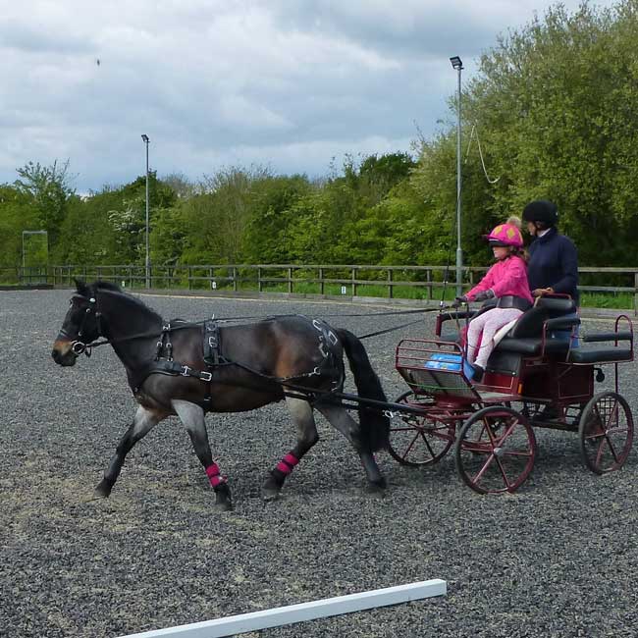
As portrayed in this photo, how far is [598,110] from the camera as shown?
26.7m

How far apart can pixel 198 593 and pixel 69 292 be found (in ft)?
124

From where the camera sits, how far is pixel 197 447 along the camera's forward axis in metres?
6.04

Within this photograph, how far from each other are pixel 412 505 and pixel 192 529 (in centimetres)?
145

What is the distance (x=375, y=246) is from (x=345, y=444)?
93.3ft

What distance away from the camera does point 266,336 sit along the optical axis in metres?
6.40

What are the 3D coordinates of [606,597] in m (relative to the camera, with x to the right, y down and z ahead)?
(1.34, 1.30, 4.37)

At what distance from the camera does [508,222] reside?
691cm

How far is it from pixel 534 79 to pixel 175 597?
2647cm

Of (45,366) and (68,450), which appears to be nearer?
(68,450)

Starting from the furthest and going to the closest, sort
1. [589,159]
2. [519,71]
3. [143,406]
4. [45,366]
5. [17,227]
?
[17,227]
[519,71]
[589,159]
[45,366]
[143,406]

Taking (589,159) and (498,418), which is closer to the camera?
(498,418)

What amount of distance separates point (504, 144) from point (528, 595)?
2785cm

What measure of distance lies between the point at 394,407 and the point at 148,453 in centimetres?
233

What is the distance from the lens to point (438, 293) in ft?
95.1

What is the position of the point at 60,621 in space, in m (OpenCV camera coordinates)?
(-1.14, 1.33, 4.13)

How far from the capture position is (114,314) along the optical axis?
642cm

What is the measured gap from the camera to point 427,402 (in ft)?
23.9

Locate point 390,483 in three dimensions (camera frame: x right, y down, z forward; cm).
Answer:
(51, 118, 670)

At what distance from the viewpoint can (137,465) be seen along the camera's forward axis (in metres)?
7.29

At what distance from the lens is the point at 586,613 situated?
4.17 metres

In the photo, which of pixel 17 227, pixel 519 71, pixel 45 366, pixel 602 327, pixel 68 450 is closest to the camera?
pixel 68 450

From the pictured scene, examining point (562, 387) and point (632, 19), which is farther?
point (632, 19)
